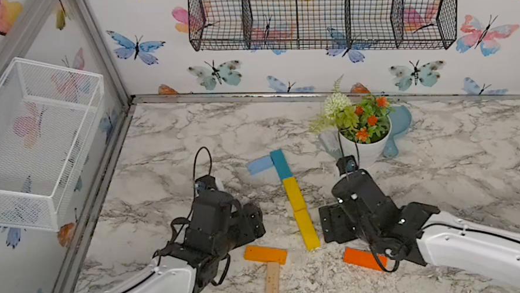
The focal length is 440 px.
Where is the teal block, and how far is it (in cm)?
(278, 156), 111.1 cm
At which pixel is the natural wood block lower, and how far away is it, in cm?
(272, 268), 91.6 cm
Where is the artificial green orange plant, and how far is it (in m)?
(364, 120), 0.983 m
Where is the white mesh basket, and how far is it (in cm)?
(32, 134), 89.3 cm
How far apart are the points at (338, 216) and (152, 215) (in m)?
0.472
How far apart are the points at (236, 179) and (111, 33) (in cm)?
48.6
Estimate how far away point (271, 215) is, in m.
1.008
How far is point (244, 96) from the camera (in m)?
1.284
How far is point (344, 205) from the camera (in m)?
0.683
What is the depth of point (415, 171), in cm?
108.7
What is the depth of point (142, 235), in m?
0.980
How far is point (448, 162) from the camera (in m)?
1.104
